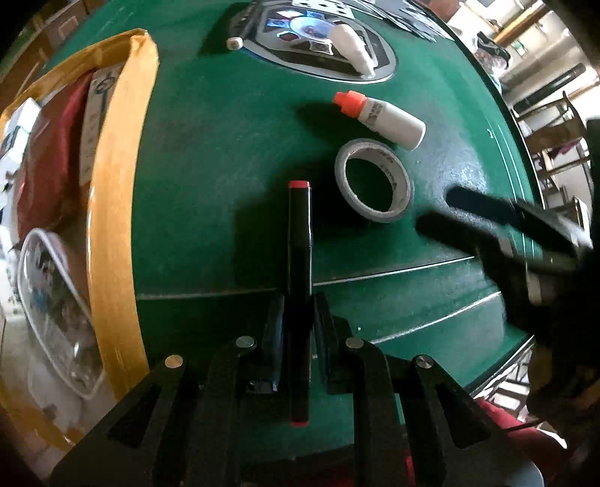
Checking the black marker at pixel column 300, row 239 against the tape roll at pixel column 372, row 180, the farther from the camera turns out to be the tape roll.
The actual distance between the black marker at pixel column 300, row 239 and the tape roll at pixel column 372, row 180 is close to 3.1 in.
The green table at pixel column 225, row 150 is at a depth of 5.5 in.
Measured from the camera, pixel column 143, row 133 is 5.0 in away.
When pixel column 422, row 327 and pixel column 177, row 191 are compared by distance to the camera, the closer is pixel column 177, row 191.
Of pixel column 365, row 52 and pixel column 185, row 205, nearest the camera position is pixel column 185, row 205.
